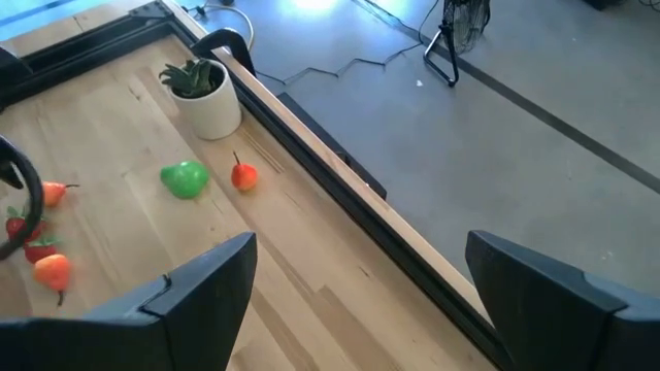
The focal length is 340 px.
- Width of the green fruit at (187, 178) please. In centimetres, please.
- 5.2 cm
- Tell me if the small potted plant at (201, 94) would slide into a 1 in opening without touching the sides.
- nope
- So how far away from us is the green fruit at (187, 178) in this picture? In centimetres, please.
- 40.0 cm
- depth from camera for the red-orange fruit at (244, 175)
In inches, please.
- 15.5 in
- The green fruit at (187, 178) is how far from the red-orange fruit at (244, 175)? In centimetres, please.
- 7.2 cm
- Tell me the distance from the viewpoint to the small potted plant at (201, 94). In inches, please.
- 16.3 in
